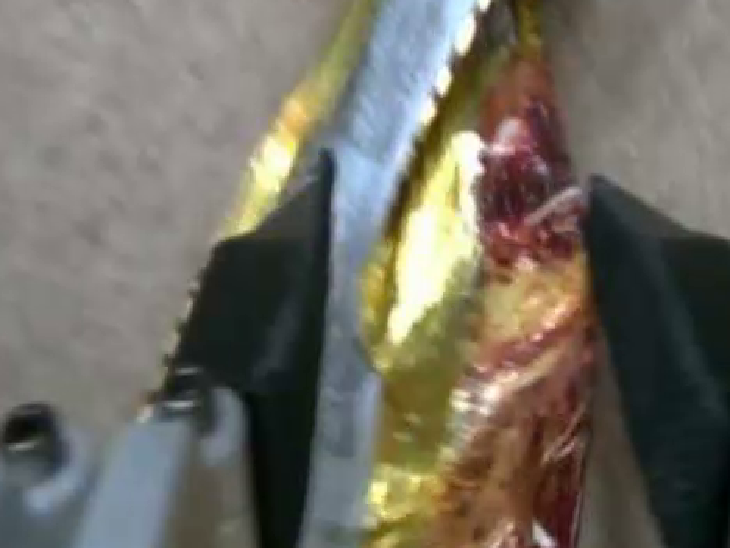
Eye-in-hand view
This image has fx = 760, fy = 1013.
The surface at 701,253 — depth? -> 10.3 cm, roughly.
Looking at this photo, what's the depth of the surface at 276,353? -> It's about 9.3 cm away.
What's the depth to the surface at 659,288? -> Roughly 10.0 cm.
